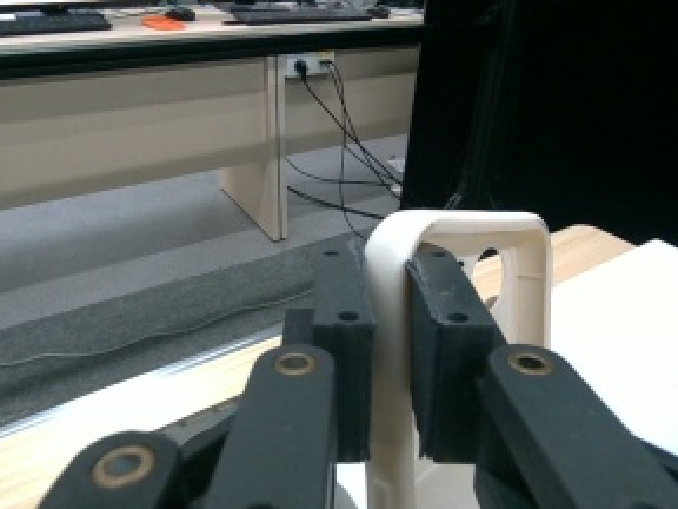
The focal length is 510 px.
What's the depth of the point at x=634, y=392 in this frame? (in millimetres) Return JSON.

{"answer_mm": 417}

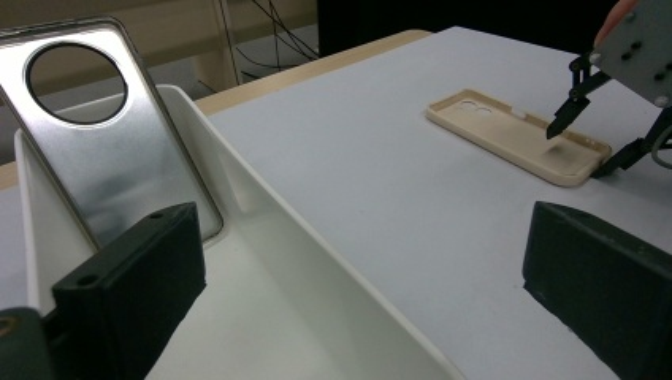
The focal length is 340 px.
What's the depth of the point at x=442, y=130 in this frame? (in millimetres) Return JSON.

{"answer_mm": 367}

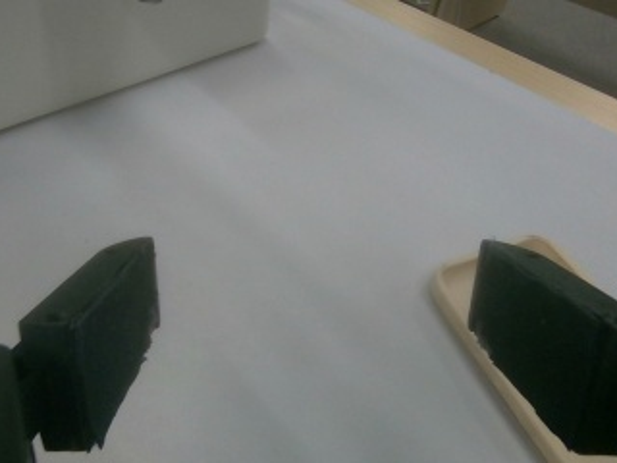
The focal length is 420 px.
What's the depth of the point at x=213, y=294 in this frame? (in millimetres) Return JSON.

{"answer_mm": 212}

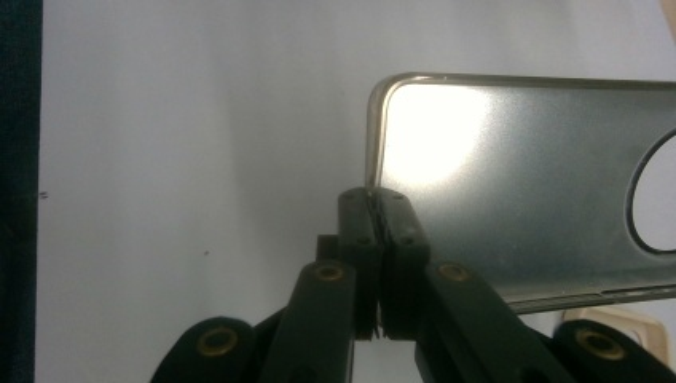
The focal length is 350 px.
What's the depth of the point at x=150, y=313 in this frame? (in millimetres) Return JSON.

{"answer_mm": 148}

